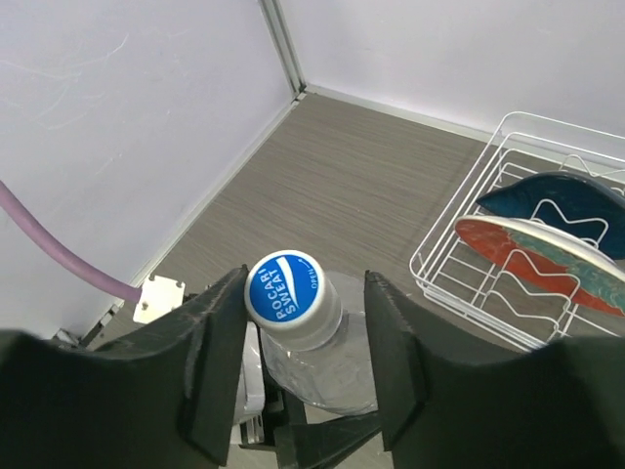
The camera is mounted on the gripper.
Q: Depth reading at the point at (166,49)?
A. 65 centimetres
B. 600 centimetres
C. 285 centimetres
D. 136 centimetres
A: A
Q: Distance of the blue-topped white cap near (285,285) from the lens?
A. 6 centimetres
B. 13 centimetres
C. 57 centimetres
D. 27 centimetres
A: B
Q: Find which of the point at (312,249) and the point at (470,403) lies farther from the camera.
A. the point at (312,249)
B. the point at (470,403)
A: A
